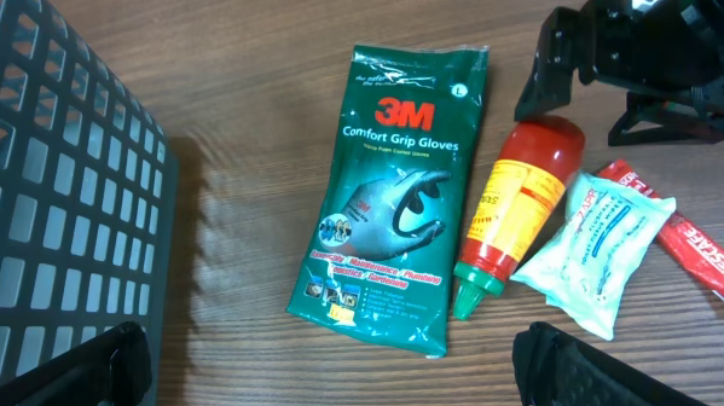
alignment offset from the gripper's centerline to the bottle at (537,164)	Right: 0.152 metres and down: 0.033 metres.
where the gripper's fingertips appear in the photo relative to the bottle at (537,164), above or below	Below.
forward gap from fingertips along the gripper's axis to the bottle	0.212 metres.
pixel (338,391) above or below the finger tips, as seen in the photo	Below.
